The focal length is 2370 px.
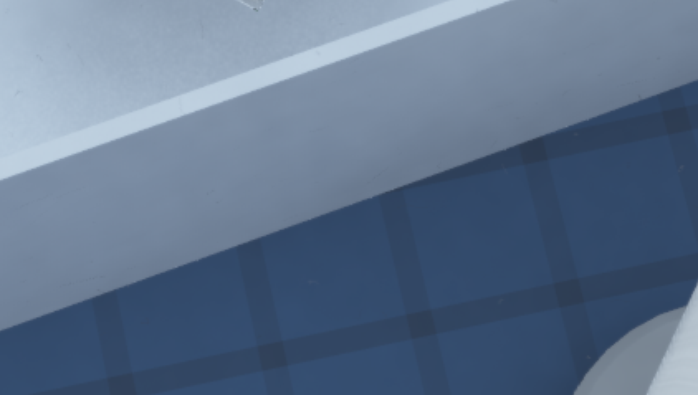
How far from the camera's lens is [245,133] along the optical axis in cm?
68.8

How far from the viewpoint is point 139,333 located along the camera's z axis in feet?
2.65

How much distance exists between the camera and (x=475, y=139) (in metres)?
0.80

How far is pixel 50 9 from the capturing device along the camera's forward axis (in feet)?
2.73

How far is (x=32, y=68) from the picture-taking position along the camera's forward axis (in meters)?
0.83

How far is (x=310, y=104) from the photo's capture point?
2.249ft

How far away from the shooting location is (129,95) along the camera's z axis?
0.82 m

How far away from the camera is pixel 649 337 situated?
0.78 metres

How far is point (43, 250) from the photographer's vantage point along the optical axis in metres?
0.73
